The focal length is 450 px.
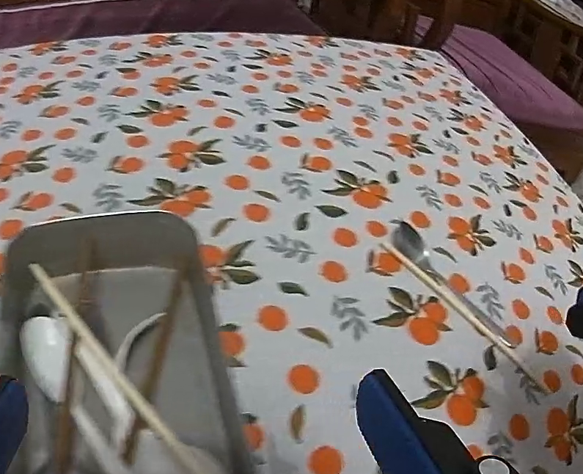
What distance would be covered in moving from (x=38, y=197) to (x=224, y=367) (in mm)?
233

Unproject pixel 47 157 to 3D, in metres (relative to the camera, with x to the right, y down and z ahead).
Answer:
(-0.226, -0.078, 0.375)

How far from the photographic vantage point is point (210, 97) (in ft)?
1.625

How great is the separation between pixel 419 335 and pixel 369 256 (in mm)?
79

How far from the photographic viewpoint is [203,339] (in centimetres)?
28.3

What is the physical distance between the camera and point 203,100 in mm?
485

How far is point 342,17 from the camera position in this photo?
0.951 meters

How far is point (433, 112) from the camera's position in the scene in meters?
0.585

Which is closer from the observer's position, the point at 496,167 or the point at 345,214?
the point at 345,214

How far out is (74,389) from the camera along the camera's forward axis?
0.744 ft

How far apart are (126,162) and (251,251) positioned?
0.149m

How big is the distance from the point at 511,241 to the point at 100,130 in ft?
1.422

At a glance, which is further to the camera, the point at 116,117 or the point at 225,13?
the point at 225,13

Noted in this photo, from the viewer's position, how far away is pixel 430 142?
0.522 meters

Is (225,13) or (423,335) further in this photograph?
(225,13)

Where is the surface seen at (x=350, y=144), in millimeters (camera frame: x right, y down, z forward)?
(66, -99, 479)

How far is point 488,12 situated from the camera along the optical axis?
1.406 meters

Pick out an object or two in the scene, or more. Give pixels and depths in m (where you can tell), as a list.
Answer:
- tablecloth (268,139): 0.455 m
- pale chopstick (461,311): 0.349 m
- metal spoon (419,256): 0.374 m
- metal tray (210,344)
